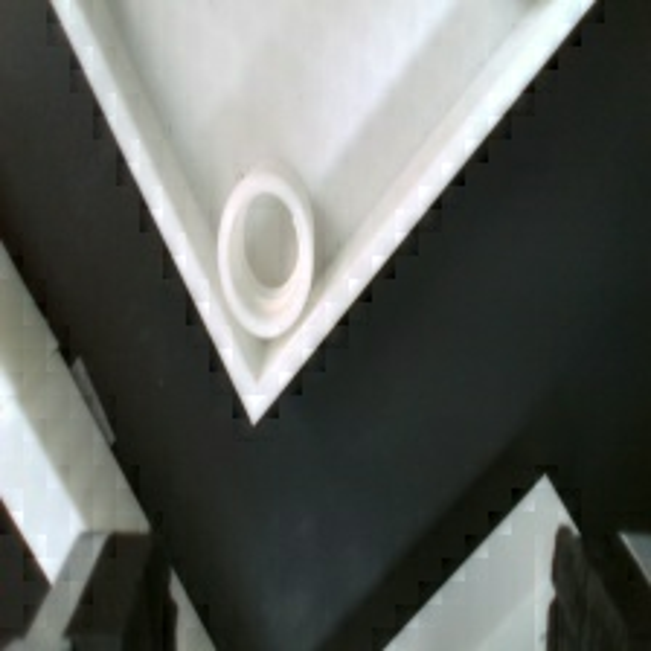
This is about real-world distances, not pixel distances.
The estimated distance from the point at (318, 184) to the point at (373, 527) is 88 mm.
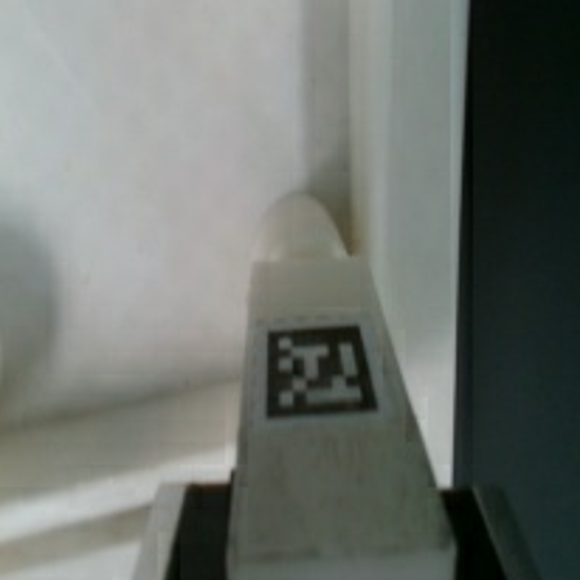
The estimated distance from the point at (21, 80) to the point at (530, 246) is 177 mm.
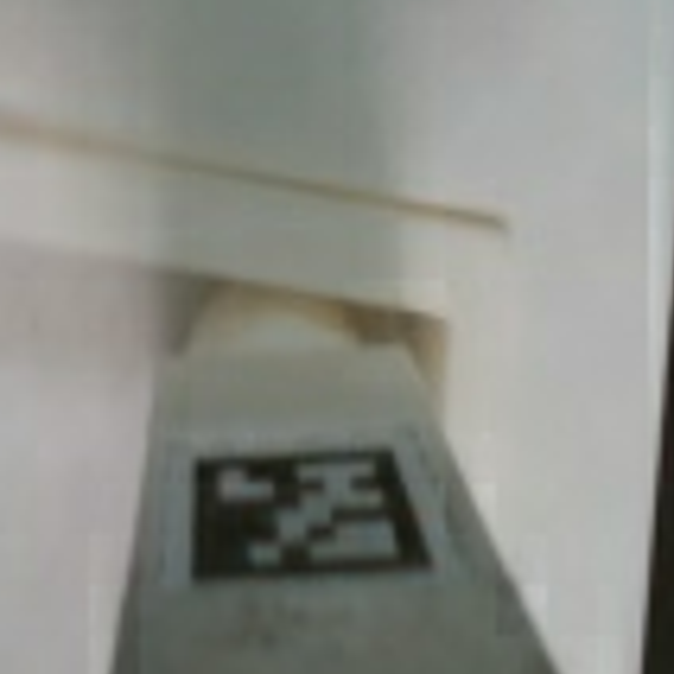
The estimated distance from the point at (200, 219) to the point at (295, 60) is 16 mm.
